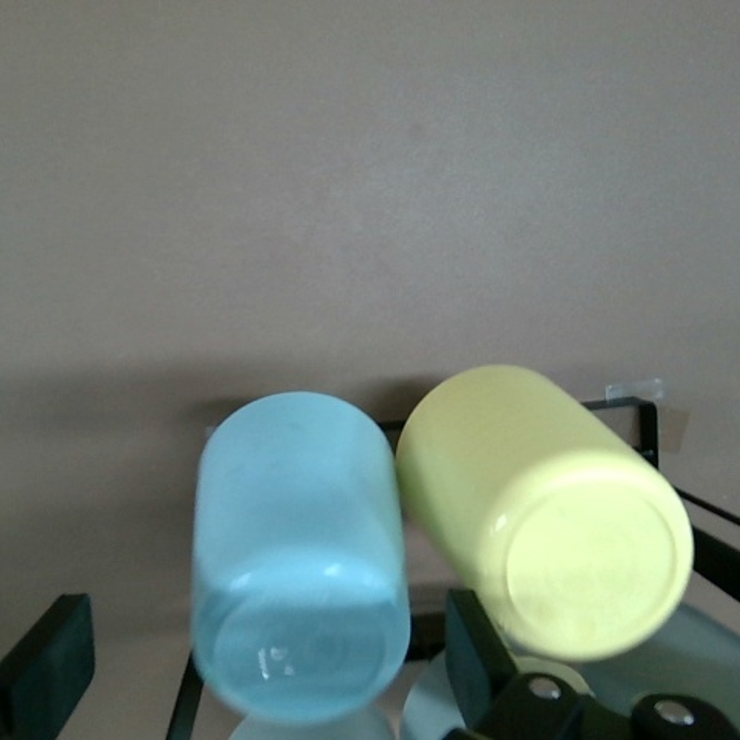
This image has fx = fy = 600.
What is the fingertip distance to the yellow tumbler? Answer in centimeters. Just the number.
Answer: 7.8
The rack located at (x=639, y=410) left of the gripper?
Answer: No
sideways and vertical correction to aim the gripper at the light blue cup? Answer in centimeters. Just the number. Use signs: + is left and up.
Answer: (-0.8, 1.0)
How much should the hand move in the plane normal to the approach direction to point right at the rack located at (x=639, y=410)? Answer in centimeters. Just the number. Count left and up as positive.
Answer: (-18.4, 3.1)
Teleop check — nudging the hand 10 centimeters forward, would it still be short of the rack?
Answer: Yes
